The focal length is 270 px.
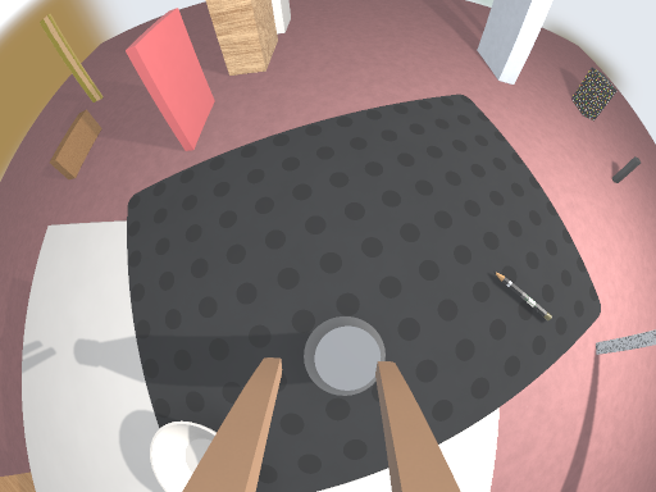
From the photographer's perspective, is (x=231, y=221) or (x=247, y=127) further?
(x=247, y=127)

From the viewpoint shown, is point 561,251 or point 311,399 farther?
point 561,251

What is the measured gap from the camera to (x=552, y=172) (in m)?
1.229

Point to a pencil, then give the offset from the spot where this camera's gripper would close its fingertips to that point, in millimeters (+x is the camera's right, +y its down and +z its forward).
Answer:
(524, 296), offset (232, 19, 172)

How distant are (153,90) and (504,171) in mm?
1345

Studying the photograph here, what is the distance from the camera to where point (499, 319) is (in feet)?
0.845

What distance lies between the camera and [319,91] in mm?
1474

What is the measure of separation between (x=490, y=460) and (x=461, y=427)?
0.066 m

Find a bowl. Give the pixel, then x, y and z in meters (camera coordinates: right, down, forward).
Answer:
(178, 452), at (-0.163, 0.226, 0.203)

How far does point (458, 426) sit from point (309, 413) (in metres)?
0.157

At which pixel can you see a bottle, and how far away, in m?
(344, 355), 0.115 m

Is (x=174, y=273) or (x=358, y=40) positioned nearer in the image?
(x=174, y=273)

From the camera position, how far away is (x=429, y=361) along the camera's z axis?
9.70 inches

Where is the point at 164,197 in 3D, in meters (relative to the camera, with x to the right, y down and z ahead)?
(-0.232, -0.068, 0.333)

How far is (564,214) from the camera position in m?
1.119

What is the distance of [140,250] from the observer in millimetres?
304

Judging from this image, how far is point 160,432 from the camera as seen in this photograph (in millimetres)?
190

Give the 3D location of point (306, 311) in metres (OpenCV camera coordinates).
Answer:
(-0.022, 0.068, 0.271)

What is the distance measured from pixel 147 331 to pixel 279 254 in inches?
7.47

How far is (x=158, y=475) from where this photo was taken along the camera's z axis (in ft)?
0.557
